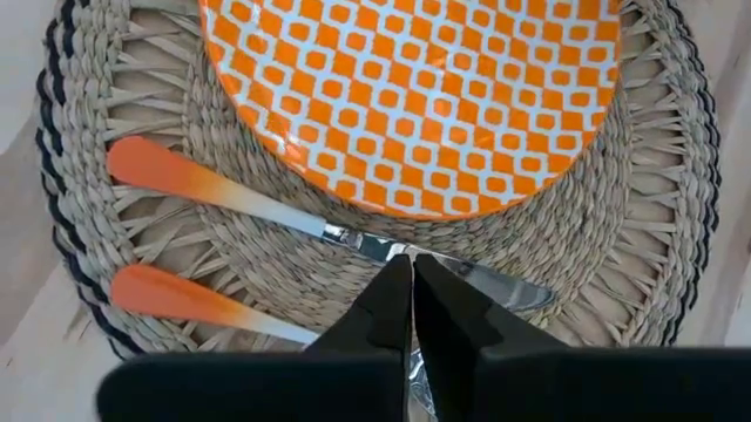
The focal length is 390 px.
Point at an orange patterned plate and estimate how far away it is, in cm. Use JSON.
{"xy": [428, 101], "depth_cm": 19.6}
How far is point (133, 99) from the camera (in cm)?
17.9
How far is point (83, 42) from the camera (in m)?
0.178
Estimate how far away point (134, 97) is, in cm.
17.9
